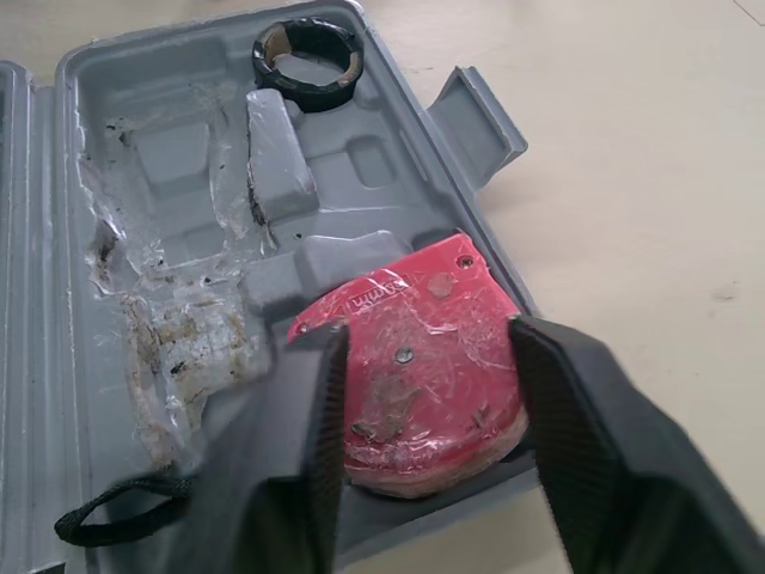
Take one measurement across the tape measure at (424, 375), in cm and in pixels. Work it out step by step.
Physical span ≈ 5.7 cm
Opposite edges: (377, 269), (469, 474)
Span in the image = √((469 - 377)² + (474 - 269)²) = 225 px
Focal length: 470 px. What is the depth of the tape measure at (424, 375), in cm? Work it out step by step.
Depth = focal length · physical span / span in the image = 470 · 5.7 / 225 = 11.9 cm
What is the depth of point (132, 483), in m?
0.109
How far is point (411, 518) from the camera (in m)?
0.104
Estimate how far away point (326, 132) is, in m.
0.180
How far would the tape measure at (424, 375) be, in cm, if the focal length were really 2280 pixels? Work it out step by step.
Depth = focal length · physical span / span in the image = 2280 · 5.7 / 225 = 57.8 cm
